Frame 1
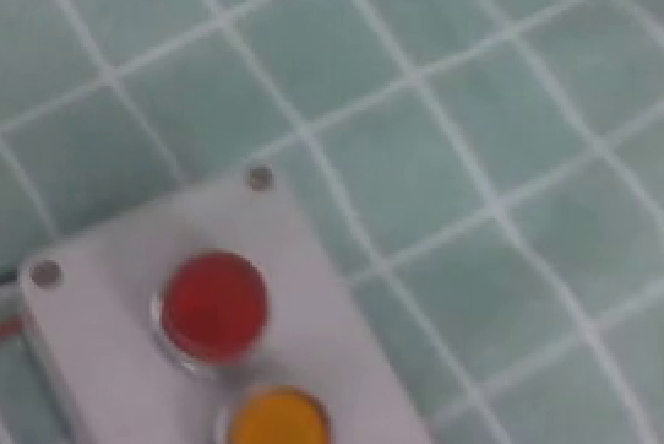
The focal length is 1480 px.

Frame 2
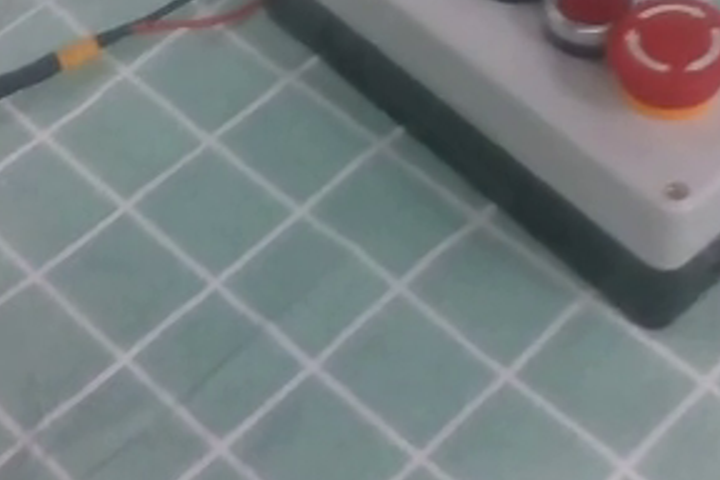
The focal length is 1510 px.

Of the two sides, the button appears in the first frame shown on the left.
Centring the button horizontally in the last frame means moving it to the left.
